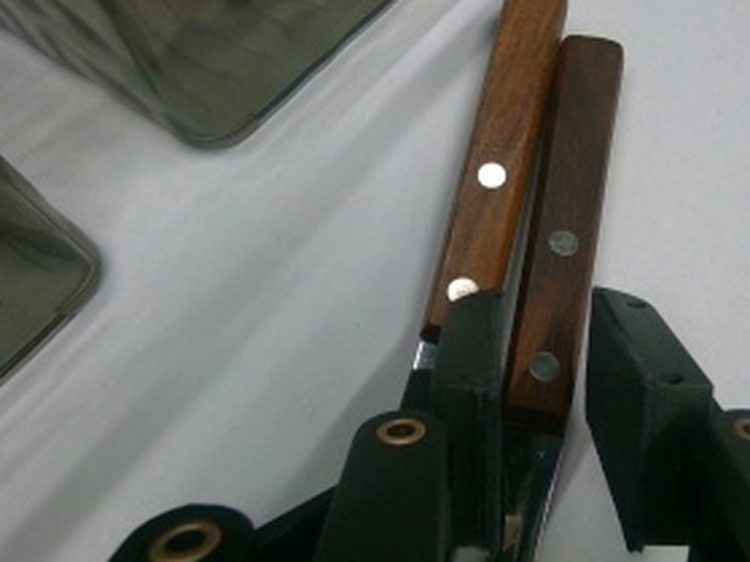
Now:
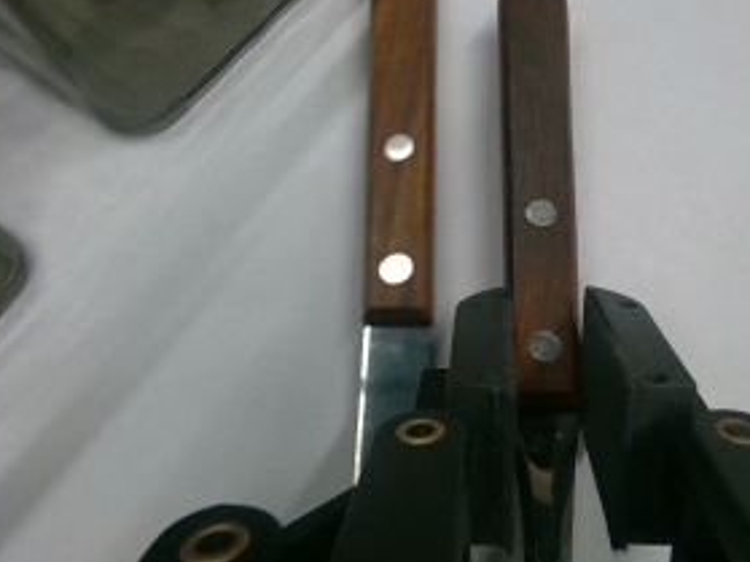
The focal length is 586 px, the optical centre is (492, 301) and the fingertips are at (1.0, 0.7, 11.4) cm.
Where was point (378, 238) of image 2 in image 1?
[451, 261]
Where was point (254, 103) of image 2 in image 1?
[321, 124]
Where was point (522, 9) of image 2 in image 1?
[582, 56]
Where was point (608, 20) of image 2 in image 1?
[668, 61]
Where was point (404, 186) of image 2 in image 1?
[488, 214]
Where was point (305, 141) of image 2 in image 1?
[370, 163]
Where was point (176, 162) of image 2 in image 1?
[245, 177]
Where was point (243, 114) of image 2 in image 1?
[310, 134]
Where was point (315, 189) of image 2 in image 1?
[377, 210]
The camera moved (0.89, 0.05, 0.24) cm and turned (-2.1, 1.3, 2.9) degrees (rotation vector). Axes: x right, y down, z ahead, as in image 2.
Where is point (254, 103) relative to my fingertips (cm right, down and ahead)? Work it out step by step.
In image 1: (321, 124)
Lens distortion: small
Without the rotation = (321, 124) rotated by (2.1, -1.3, -2.9) degrees = (295, 108)
Parallax in x = 295 - 254 = 41 px
Pixels from centre = 295 - 492 = -197 px
Depth = (focal length · move right - pixels from centre · move ahead) / parallax = (586 · 0.89 - (-197) · 0.24) / 41 = (521.54 - (-47.28)) / 41 = 568.82 / 41 = 13.9 cm
Right of the camera = (x - centre x) · depth / focal length = (254 - 492) · 13.9 / 586 = -5.6 cm
Down from the camera = (y - centre y) · depth / focal length = (103 - 301) · 13.9 / 586 = -4.7 cm
Offset = (right, down, depth) - fingertips = (-5.6, -4.7, 13.9) - (1.0, 0.7, 11.4) = (-6.6, -5.4, 2.5) cm
Would closing now pinch that exact spot? no
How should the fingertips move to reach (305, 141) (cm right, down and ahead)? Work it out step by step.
In image 1: (370, 163)
Lens distortion: small
Without the rotation = (370, 163) rotated by (2.1, -1.3, -2.9) degrees = (347, 146)
Parallax in x = 347 - 305 = 42 px
Pixels from centre = 347 - 492 = -145 px
Depth = (focal length · move right - pixels from centre · move ahead) / parallax = (586 · 0.89 - (-145) · 0.24) / 42 = (521.54 - (-34.8)) / 42 = 556.34 / 42 = 13.2 cm
Right of the camera = (x - centre x) · depth / focal length = (305 - 492) · 13.2 / 586 = -4.2 cm
Down from the camera = (y - centre y) · depth / focal length = (141 - 301) · 13.2 / 586 = -3.6 cm
Offset = (right, down, depth) - fingertips = (-4.2, -3.6, 13.2) - (1.0, 0.7, 11.4) = (-5.2, -4.3, 1.8) cm
Would closing now pinch that exact spot? no
